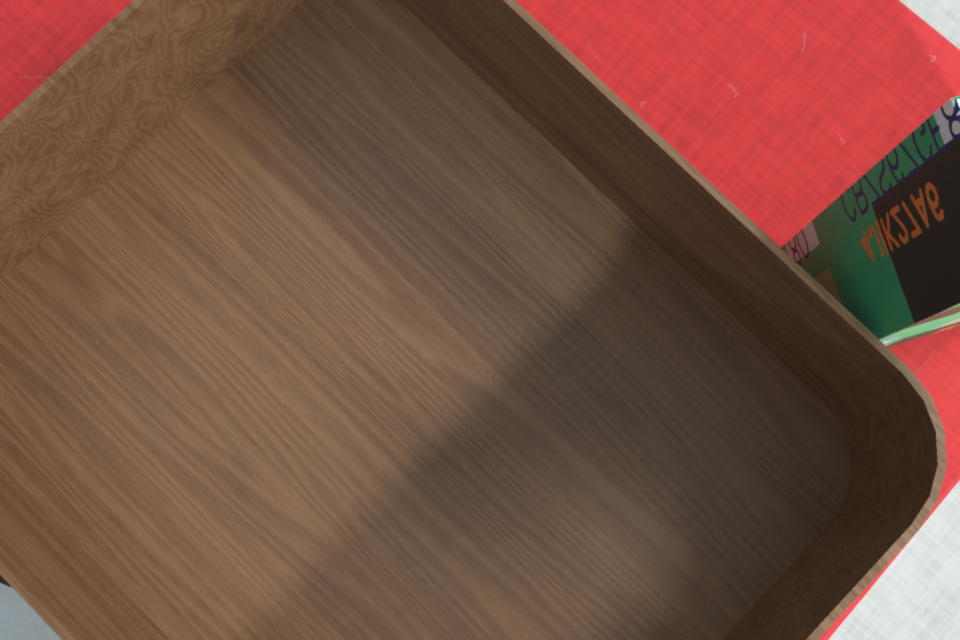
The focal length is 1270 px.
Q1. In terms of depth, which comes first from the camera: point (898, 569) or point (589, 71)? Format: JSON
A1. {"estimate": "point (589, 71)"}

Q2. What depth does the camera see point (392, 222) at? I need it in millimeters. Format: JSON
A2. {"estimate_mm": 429}

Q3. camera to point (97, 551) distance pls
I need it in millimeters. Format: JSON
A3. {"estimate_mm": 411}

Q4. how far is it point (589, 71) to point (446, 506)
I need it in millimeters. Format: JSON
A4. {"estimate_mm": 148}

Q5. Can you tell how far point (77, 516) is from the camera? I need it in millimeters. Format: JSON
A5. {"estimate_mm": 413}

